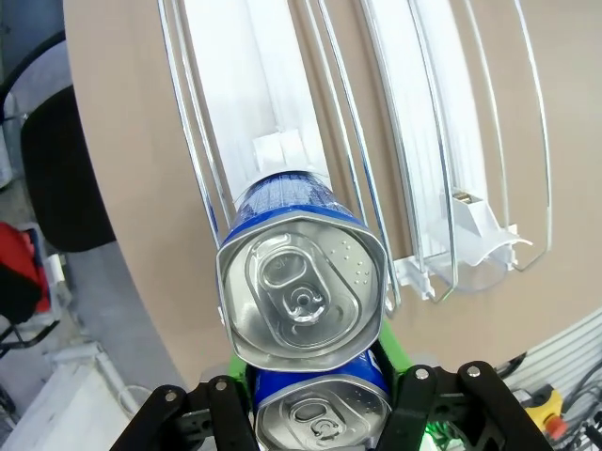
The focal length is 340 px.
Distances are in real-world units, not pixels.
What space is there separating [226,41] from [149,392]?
1.498 m

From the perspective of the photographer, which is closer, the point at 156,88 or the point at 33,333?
the point at 156,88

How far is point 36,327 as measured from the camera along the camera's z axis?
1.093 metres

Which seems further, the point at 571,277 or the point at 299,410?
the point at 571,277

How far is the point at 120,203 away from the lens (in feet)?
0.728

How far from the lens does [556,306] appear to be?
28.4cm

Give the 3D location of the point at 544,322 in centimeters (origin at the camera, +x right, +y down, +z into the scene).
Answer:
(25.6, 9.6, 28.7)

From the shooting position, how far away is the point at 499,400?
0.254ft

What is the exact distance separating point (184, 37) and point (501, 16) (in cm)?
24.1

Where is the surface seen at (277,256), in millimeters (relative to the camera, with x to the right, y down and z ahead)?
(-6, 7, 90)

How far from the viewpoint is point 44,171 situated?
65.2cm

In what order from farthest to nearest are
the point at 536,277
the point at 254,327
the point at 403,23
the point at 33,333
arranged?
the point at 33,333, the point at 536,277, the point at 403,23, the point at 254,327

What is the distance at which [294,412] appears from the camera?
0.106 metres

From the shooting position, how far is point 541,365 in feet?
1.598

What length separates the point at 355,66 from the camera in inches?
8.13

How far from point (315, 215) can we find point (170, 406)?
0.071 m

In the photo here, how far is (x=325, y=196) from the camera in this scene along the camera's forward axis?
114 mm

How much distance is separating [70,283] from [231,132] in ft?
4.265

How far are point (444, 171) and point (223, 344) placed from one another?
0.213 meters

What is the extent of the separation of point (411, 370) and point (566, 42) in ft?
1.045

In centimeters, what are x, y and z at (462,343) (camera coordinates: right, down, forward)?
(14.9, 10.4, 28.0)

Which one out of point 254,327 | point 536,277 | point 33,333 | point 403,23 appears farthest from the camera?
point 33,333

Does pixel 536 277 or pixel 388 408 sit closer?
pixel 388 408
